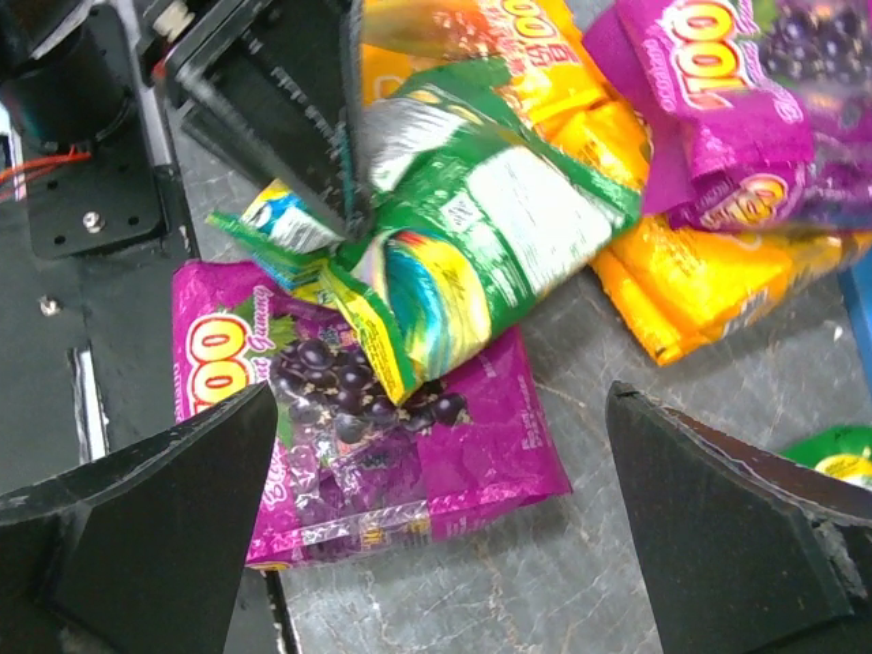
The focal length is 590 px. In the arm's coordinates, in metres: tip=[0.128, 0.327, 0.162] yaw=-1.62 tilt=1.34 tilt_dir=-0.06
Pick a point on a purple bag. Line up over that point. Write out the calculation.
Purple bag: pixel (348, 409)
Going straight down, the gripper lands at: (426, 471)
Error right in the picture ≈ -0.031 m
Error up in the picture ≈ 0.021 m
Picture right, in the arm's axes = (cos(yaw), sin(yaw)) = (cos(-1.62), sin(-1.62)) = (-0.049, -0.999)
Picture up, in the arm's axes = (-sin(yaw), cos(yaw)) = (0.999, -0.049)
Move = error right × picture right + error up × picture up = -0.031 × (-0.049, -0.999) + 0.021 × (0.999, -0.049) = (0.022, 0.030) m
Target = tip + move = (0.128, 0.327) + (0.022, 0.030) = (0.150, 0.357) m
Distance to move = √(0.022² + 0.030²) = 0.037 m
Lined up to begin with (within 0.02 m)? 0.037 ≥ 0.02, so no
